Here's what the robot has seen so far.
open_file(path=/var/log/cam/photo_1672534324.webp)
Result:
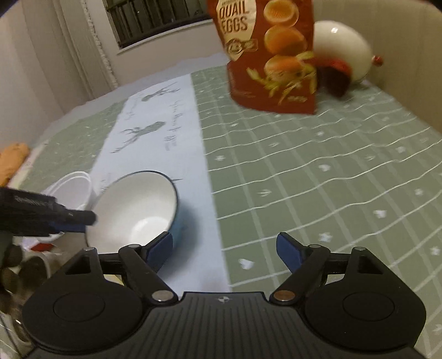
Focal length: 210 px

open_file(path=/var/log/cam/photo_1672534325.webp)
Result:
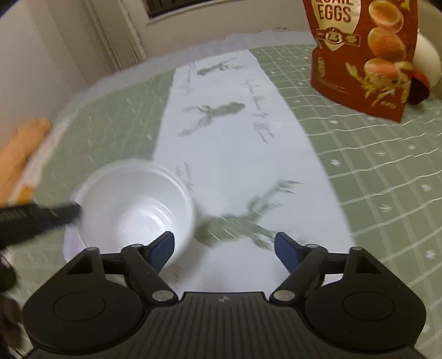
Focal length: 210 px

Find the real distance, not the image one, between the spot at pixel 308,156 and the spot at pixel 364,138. 0.131m
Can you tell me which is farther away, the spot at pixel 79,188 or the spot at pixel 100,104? The spot at pixel 100,104
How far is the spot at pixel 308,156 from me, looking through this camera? 0.316m
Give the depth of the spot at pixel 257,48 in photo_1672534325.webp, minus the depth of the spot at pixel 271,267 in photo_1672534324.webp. 0.474m
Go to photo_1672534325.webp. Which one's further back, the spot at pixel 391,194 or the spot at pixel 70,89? The spot at pixel 70,89
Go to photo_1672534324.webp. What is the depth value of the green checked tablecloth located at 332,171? 0.283m
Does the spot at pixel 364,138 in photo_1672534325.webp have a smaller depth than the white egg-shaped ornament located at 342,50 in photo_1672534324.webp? Yep
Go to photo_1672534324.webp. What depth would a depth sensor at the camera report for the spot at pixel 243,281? 0.206m
